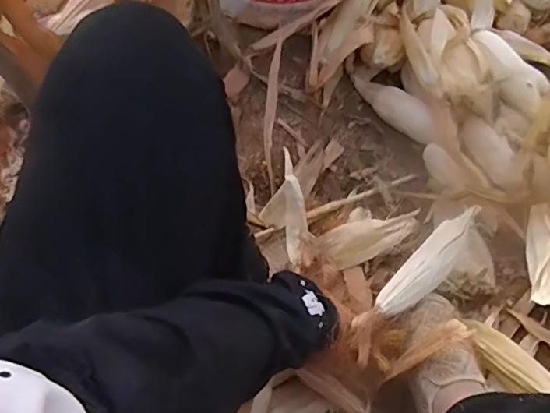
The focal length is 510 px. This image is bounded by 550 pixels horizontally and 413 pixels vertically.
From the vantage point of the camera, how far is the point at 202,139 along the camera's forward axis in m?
0.397

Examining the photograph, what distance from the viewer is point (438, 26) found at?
0.814 metres

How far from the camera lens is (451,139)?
2.426 feet

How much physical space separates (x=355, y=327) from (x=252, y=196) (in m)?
0.263

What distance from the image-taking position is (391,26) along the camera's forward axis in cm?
87.6

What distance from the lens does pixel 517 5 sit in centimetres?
94.2

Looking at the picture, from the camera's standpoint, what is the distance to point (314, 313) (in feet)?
1.447

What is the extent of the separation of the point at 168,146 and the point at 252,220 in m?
0.347

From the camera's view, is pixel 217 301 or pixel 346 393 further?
pixel 346 393

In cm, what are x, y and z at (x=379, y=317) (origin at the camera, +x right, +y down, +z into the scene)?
(11.7, 12.4, 56.6)

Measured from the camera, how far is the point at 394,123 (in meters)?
0.839

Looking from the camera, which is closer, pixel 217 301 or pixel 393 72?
pixel 217 301

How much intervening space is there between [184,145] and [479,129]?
1.836 feet

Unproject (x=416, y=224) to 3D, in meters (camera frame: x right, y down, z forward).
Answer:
(0.209, 0.026, 0.750)

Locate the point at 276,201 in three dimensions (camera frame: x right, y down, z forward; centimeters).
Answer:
(0.2, -0.8, 75.3)

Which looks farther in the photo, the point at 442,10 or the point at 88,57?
the point at 442,10

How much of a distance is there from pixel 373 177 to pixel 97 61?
0.527 metres

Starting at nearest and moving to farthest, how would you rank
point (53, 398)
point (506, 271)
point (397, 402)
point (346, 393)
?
point (53, 398) → point (346, 393) → point (397, 402) → point (506, 271)

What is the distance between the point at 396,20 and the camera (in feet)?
2.860

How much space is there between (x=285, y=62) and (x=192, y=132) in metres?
0.519

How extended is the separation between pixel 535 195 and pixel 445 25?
32.8cm

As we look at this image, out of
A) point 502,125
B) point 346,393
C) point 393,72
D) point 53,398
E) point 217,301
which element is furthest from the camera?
point 393,72

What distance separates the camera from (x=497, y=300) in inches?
26.54
